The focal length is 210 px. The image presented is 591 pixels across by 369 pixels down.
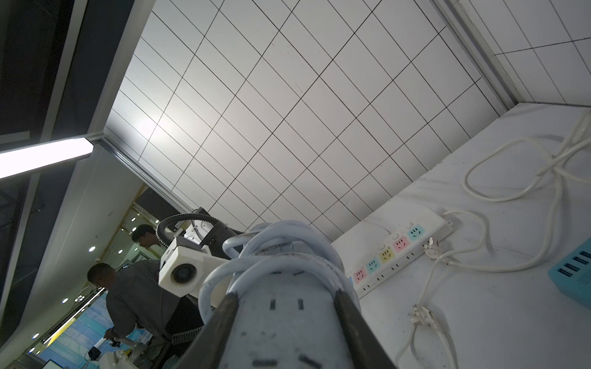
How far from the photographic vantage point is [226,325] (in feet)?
0.246

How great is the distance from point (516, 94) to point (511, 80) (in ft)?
0.145

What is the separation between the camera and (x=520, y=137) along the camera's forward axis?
47.7cm

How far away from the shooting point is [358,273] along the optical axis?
1.777 feet

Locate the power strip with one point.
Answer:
[287,331]

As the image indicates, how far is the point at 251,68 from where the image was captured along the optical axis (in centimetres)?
65.2

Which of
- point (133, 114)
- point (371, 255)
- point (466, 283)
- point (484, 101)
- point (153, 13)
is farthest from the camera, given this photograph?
point (133, 114)

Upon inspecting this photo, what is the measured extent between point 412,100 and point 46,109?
2578 millimetres

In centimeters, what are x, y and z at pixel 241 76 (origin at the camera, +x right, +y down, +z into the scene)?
(-14.7, -32.2, 66.6)

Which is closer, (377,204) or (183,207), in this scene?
(377,204)

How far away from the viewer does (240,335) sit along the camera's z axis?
7.4 cm

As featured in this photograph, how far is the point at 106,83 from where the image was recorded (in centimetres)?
205.4

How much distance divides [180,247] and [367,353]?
7.27 inches

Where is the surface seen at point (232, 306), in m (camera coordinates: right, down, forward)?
(-0.022, 0.046, 0.083)

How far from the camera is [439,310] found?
37.1cm

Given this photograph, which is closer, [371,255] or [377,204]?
[371,255]

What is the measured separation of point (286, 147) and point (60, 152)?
0.714 meters

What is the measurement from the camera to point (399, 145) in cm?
67.3
